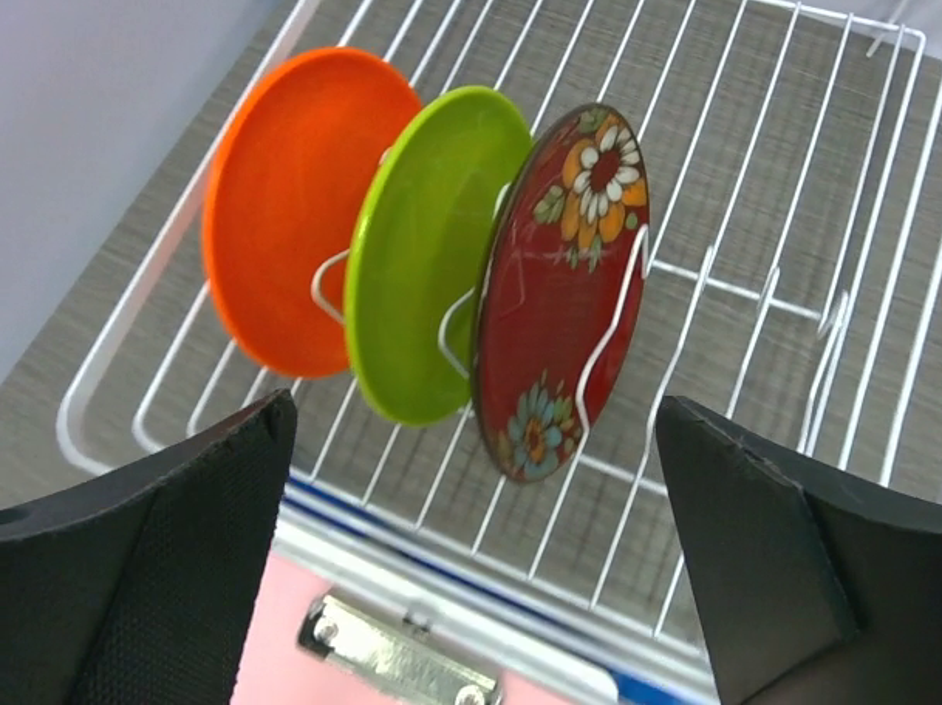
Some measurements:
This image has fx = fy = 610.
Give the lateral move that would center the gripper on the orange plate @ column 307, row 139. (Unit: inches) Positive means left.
2.9
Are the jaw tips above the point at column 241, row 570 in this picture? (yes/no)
Yes
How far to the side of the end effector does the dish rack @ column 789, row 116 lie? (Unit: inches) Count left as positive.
-7.1
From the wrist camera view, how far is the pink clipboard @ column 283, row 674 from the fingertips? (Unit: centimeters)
20.7
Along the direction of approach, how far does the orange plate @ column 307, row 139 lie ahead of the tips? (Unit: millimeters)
140
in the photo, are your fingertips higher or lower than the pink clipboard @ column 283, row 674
Higher
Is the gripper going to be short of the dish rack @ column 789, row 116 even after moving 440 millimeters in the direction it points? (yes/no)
No
